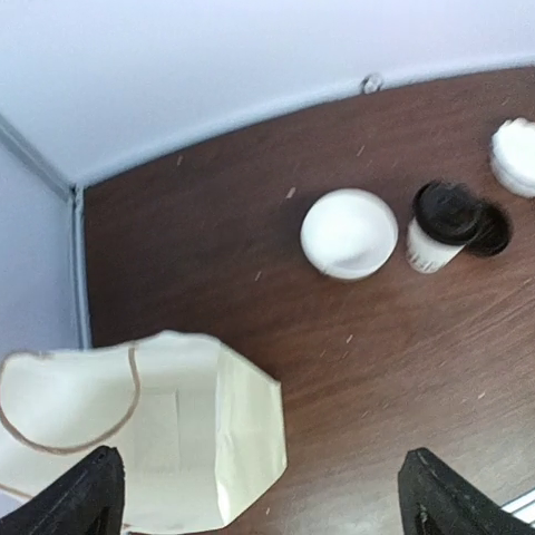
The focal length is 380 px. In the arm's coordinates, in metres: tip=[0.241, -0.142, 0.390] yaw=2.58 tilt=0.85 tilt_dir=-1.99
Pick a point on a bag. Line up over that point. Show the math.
Bag: pixel (127, 436)
Going straight down, the gripper lands at: (310, 441)
Offset right in the picture: about -0.107 m
Offset up in the picture: about 0.005 m
Picture right, in the arm's axes = (cos(yaw), sin(yaw)) = (cos(2.58), sin(2.58)) = (-0.846, 0.533)
Picture up, in the arm's axes = (-sin(yaw), cos(yaw)) = (-0.533, -0.846)
Move = offset right * picture right + offset up * picture up = -0.107 * (-0.846, 0.533) + 0.005 * (-0.533, -0.846) = (0.088, -0.061) m
New position = tip + move = (0.241, -0.142) + (0.088, -0.061) = (0.329, -0.203) m
Distance to move = sqrt(0.088^2 + (-0.061)^2) = 0.107 m
Lined up before the move (within 0.02 m)? 0.107 >= 0.02, so no
